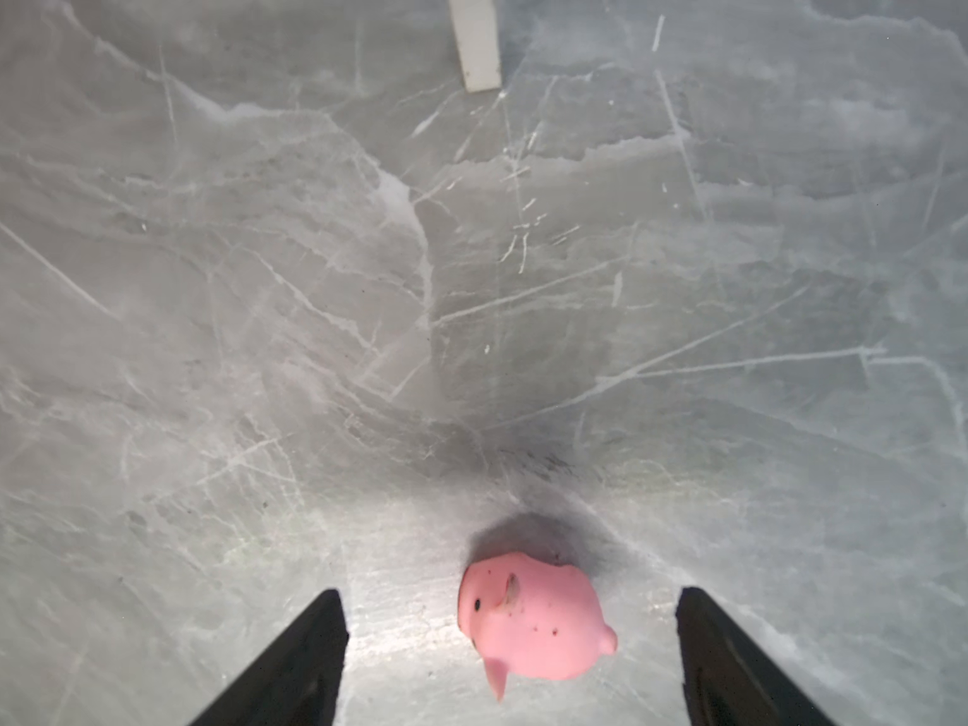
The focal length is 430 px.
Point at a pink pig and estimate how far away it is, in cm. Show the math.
Position in the image: (532, 622)
Endpoints: (474, 645), (592, 586)
Span in the image = √((592 − 474)² + (645 − 586)²) = 132 px
True span ≈ 3.9 cm
Distance from the camera = focal length × true span / span in the image = 430 × 3.9 / 132 = 12.7 cm
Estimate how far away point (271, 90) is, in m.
0.150
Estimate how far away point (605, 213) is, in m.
0.149
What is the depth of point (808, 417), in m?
0.148
